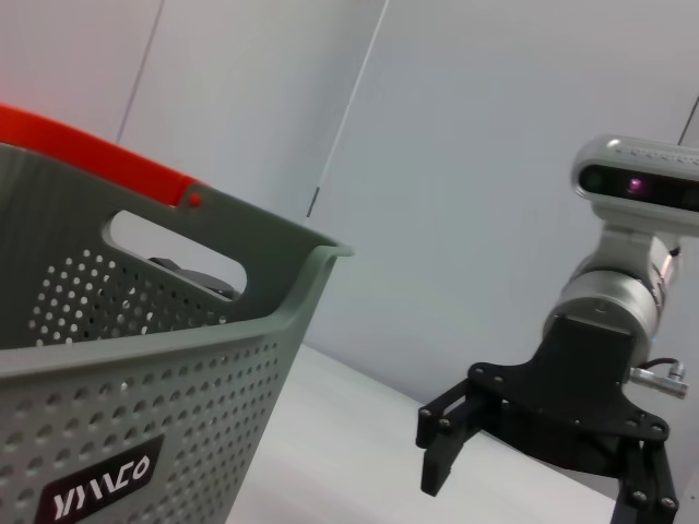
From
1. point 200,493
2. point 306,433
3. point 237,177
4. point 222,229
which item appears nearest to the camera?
point 200,493

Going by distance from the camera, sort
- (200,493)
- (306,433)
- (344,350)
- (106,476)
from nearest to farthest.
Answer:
1. (106,476)
2. (200,493)
3. (306,433)
4. (344,350)

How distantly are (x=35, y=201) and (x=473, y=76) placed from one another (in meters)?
0.57

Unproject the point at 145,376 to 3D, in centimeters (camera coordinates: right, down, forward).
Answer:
(-6.5, 3.6, 22.1)

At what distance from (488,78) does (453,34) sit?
71 mm

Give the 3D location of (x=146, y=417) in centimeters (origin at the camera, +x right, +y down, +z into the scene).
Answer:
(-6.8, 5.3, 23.4)

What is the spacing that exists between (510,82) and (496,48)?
4.5cm

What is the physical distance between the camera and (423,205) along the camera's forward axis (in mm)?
861

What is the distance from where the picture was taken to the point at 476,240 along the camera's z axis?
847 mm

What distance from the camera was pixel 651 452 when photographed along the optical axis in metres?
0.33

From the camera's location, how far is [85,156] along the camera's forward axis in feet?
1.46

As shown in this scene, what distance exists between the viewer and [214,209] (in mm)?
422

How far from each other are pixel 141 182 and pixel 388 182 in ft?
1.56

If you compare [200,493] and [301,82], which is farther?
[301,82]

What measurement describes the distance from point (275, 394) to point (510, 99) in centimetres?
59.1

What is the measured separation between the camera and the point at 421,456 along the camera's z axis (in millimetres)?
662

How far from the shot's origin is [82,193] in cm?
44.6

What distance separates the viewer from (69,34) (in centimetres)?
46.1

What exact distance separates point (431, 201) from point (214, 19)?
0.38 meters

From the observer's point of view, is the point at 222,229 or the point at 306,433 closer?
the point at 222,229

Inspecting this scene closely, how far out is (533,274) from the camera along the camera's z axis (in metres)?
0.83

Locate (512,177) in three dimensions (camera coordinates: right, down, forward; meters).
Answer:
(0.212, -0.111, 0.831)

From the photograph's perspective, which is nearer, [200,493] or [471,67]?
[200,493]
